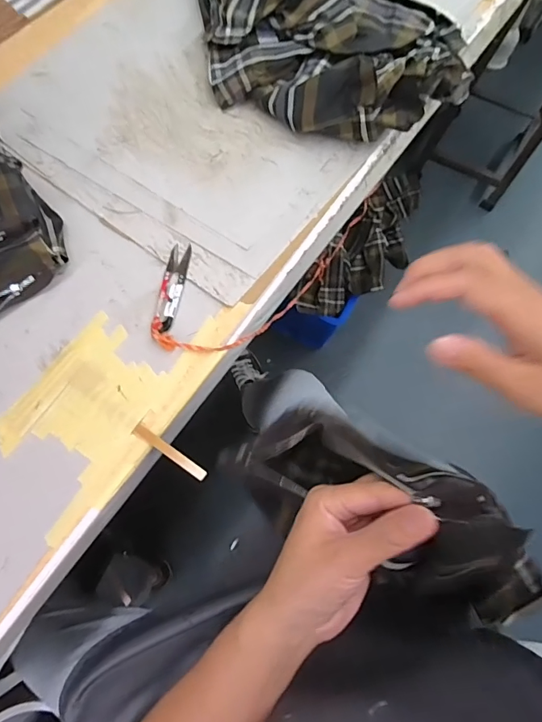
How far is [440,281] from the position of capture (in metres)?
0.270

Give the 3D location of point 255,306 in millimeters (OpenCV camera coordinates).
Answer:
(-19, -55, 454)

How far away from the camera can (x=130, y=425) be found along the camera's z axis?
0.397 m

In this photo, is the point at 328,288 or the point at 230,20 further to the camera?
the point at 328,288

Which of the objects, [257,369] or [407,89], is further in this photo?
[257,369]

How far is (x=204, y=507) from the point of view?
1.030 m

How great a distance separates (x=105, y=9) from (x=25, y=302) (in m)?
0.462

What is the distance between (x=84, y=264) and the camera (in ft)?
1.491

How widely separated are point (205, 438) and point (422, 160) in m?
1.022

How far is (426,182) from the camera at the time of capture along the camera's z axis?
1.386 meters

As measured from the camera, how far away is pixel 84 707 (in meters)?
0.474

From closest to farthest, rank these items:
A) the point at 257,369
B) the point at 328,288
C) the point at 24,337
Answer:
the point at 24,337, the point at 328,288, the point at 257,369

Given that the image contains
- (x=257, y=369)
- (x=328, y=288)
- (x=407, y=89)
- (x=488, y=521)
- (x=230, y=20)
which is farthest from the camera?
(x=257, y=369)

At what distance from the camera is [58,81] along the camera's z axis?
55.5 centimetres

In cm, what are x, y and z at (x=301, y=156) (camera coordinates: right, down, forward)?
(3.2, -23.8, 52.3)

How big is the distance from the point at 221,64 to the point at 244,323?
349mm

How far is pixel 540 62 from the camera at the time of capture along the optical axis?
137.2 centimetres

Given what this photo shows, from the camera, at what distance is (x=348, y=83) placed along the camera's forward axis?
48.6cm

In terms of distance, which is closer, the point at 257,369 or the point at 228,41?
the point at 228,41

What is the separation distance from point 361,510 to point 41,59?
2.238 ft

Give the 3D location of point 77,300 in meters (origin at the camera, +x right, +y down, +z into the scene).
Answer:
(-0.205, -0.063, 0.441)

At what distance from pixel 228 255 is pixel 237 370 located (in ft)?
2.228

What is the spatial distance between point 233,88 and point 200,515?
86.2 centimetres
